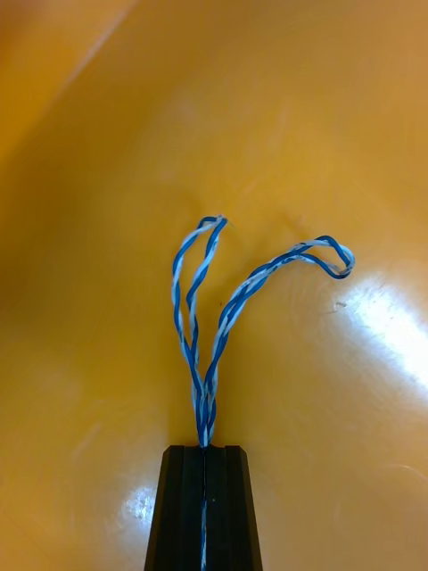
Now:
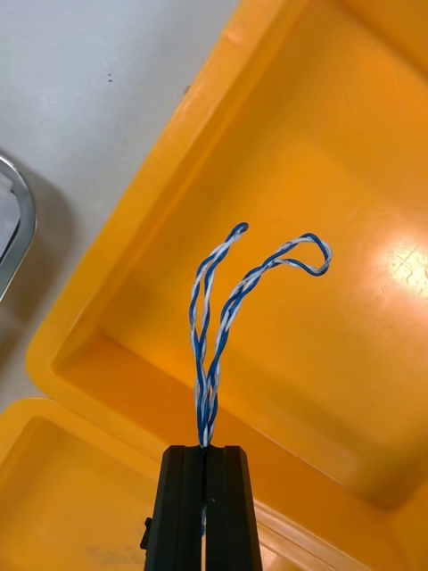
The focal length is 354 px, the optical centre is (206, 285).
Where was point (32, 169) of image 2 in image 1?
out of view
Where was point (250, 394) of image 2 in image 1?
out of view
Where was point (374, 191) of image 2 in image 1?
out of view
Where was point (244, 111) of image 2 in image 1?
[160, 3]
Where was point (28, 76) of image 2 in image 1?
out of view
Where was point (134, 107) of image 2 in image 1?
out of view
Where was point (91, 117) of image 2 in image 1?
out of view
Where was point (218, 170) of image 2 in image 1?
[76, 156]
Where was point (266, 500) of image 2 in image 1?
out of view
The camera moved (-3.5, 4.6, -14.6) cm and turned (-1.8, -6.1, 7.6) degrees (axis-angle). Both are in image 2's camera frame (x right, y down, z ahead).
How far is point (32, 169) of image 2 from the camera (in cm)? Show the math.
Same point in image 1: out of view, so can't triangulate
Estimated depth ~ 24.1 cm
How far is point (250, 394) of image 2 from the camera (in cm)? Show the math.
Same point in image 1: out of view, so can't triangulate
Estimated depth ~ 27.6 cm
